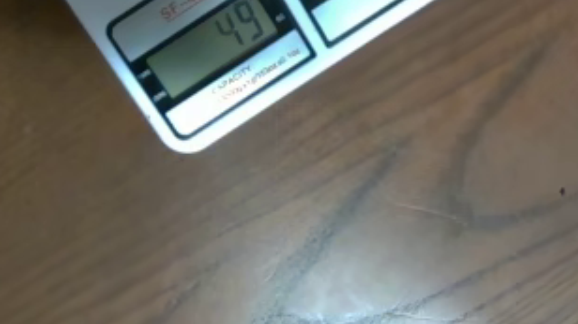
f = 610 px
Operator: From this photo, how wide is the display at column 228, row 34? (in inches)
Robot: 0.8 in
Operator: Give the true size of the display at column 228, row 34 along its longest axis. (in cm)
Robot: 5.1 cm
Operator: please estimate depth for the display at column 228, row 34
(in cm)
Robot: 24.9 cm
